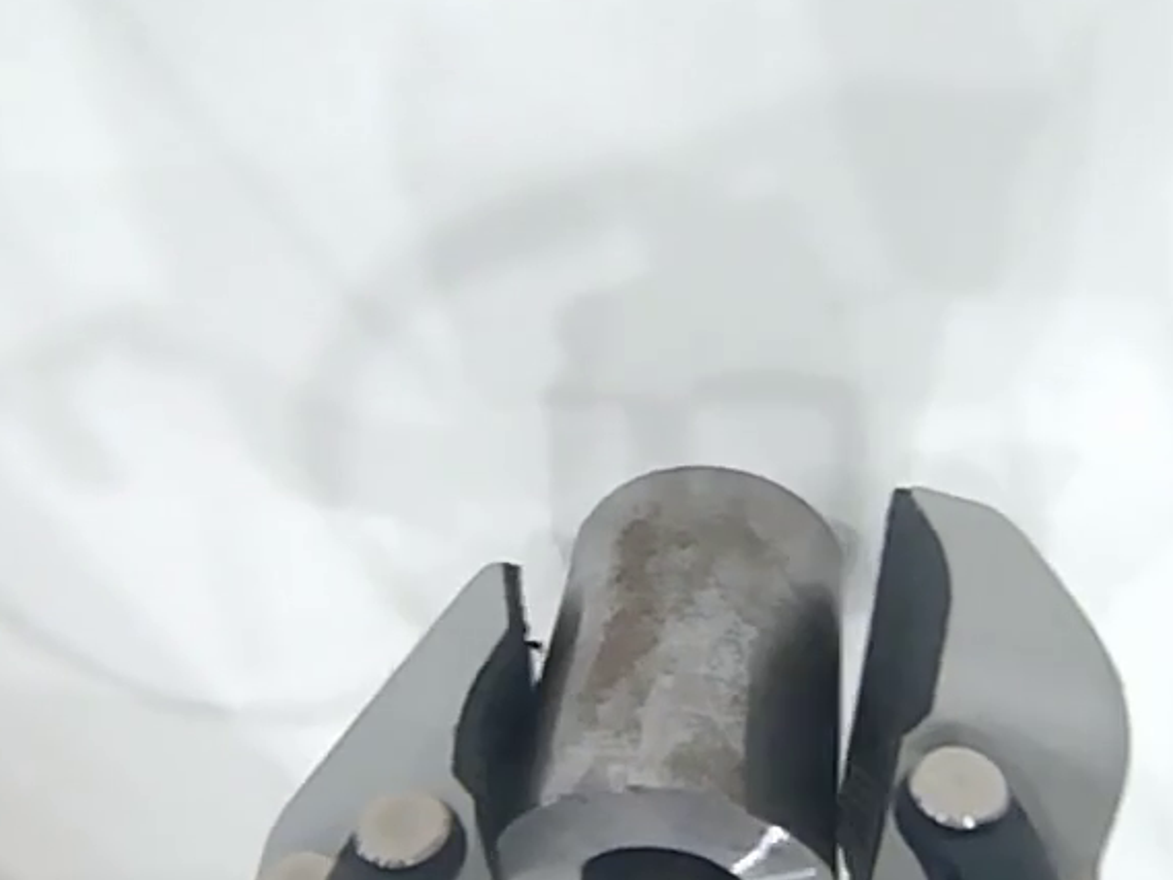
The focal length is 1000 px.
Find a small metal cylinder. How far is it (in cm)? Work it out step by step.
Location: (679, 821)
Edge pixels: (538, 714), (837, 719)
Size in the image = sqrt((837 - 538)^2 + (719 - 714)^2) = 299 px
Physical size ≈ 3.1 cm
Distance = focal length * physical size / size in the image = 1000 * 3.1 / 299 = 10.4 cm
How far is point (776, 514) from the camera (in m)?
0.12
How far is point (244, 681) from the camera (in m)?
0.17
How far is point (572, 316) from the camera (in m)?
0.11
